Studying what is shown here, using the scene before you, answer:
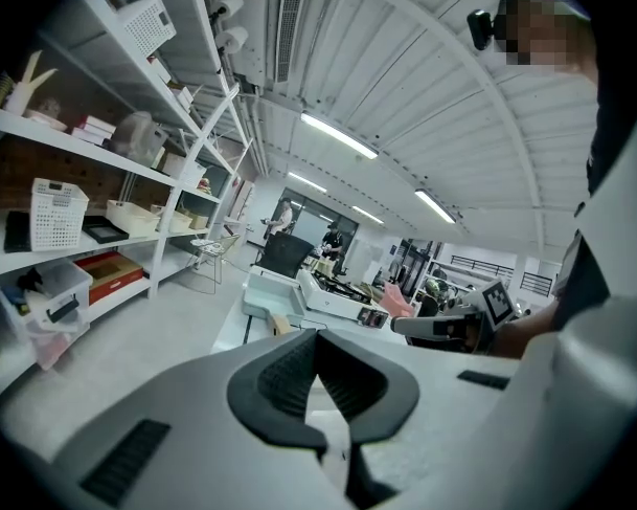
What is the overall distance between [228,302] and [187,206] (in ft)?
4.605

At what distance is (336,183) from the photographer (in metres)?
4.203

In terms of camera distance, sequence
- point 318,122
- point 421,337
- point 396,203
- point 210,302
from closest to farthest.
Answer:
point 421,337 < point 210,302 < point 318,122 < point 396,203

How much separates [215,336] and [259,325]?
1.143 meters

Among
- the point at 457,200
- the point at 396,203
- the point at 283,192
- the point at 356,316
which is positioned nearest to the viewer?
the point at 356,316

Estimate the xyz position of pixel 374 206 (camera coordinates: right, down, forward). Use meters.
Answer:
(1.649, -1.407, 4.377)

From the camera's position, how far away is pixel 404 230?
4.409 m

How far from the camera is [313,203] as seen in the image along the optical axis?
4449 millimetres

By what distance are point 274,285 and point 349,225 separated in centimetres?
442.0

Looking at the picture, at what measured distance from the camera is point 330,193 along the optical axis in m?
4.348

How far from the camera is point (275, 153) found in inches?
138.76

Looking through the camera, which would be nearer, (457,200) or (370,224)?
(457,200)

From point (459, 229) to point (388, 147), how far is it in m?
2.791

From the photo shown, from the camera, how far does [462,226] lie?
10.212 ft

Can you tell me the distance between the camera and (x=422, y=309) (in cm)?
268.4

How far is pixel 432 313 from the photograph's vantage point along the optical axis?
8.429 ft

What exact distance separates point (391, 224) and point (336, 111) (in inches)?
136.09

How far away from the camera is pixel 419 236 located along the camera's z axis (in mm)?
4314

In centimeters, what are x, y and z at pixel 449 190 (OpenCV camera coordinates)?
(238.4, -118.3, 229.4)

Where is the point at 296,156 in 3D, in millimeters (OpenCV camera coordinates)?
(-549, -2491, 3602)

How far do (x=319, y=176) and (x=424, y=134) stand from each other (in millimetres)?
2894

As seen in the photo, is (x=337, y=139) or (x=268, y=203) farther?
(x=268, y=203)
